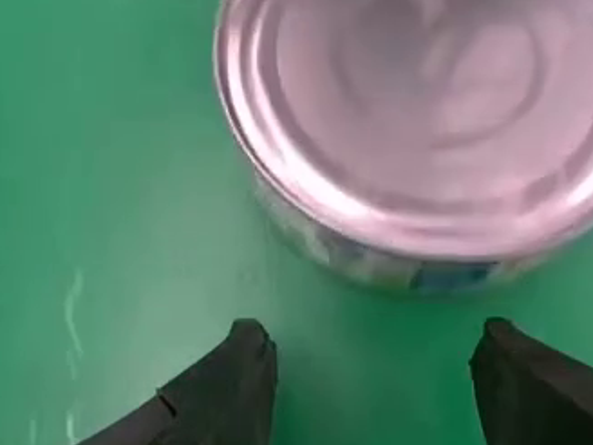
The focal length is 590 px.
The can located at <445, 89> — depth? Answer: 9.2cm
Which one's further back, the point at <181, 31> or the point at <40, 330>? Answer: the point at <181, 31>
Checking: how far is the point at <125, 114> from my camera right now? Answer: 14.4cm
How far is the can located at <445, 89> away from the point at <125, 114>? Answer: 8.3cm
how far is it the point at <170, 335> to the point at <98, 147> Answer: 4.9cm
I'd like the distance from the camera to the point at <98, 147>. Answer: 14.1cm
